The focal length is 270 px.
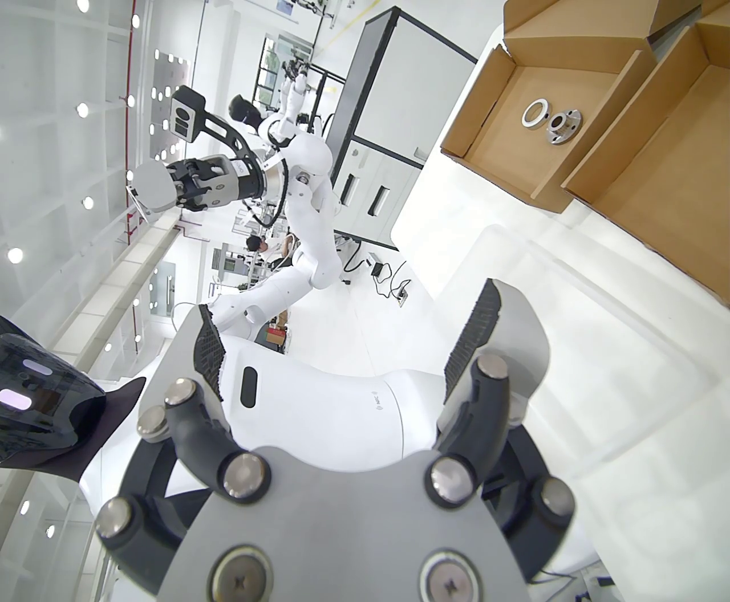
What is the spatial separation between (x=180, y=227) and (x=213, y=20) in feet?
10.156

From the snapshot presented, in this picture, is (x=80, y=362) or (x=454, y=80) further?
(x=80, y=362)

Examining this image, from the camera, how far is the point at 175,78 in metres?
3.822

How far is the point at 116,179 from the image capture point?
411.6cm

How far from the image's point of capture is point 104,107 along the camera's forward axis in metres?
3.391

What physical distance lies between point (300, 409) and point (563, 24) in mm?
731

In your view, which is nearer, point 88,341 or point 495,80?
point 495,80

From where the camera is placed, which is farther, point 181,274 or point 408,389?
point 181,274

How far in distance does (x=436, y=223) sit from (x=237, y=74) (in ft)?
15.670

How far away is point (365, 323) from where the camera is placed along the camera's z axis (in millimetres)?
2642

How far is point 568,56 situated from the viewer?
1.266ft

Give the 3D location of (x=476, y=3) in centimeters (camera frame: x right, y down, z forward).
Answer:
(91.8, -205.5, 173.4)

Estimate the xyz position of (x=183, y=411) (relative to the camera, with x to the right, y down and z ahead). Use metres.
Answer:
(-0.042, 0.030, 0.069)

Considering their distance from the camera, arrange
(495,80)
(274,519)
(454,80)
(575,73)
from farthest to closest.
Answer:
1. (454,80)
2. (495,80)
3. (575,73)
4. (274,519)

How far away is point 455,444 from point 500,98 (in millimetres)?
731

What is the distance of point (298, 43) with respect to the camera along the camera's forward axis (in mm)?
3713

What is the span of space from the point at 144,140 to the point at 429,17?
432.8 cm

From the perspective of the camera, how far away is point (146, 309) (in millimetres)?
5047

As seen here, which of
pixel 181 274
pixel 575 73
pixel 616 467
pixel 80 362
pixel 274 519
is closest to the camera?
pixel 274 519

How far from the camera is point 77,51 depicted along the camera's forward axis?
274.6 centimetres

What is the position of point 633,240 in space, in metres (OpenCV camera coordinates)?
(0.352, -0.065, 0.304)

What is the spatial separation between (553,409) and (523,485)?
1.286ft

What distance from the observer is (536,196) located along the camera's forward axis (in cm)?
37.1
